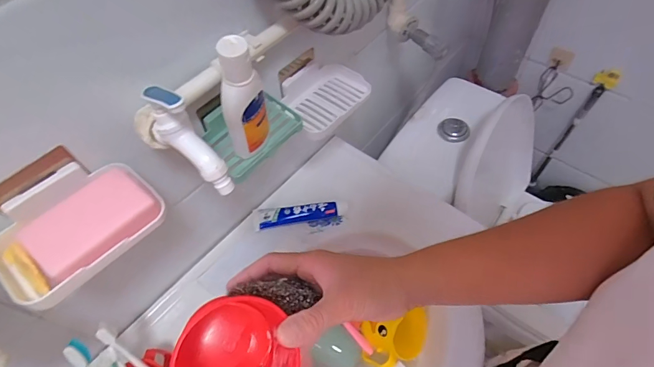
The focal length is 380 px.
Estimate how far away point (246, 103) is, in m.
0.398
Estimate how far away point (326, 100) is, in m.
0.565
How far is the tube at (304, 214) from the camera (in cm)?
68.3
